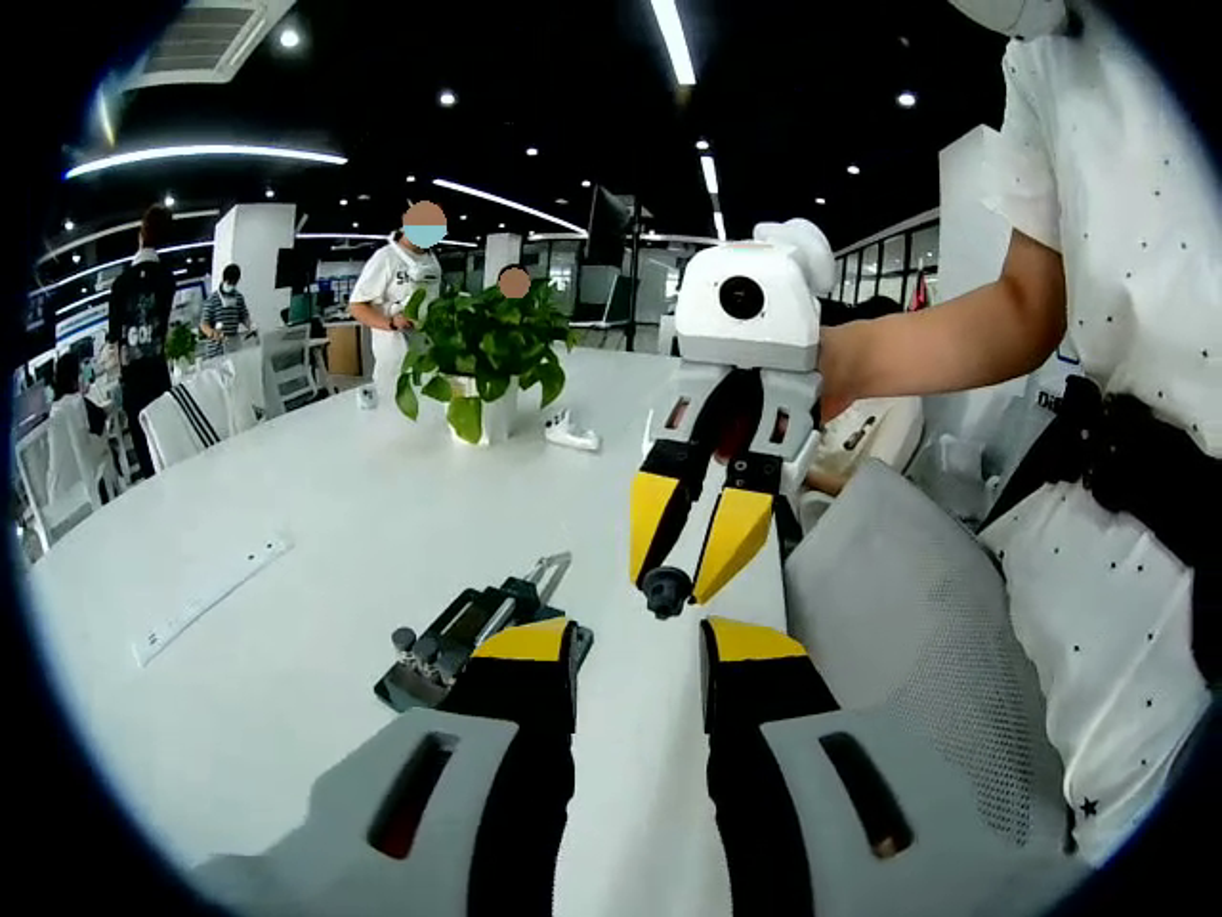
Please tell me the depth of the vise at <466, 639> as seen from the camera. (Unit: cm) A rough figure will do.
Its depth is about 25 cm.
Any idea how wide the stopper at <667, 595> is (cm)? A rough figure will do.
Close to 2 cm.
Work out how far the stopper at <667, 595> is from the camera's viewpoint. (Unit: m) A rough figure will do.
It's about 0.14 m away.
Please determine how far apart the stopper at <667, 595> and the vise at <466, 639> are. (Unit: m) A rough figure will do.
Around 0.19 m.
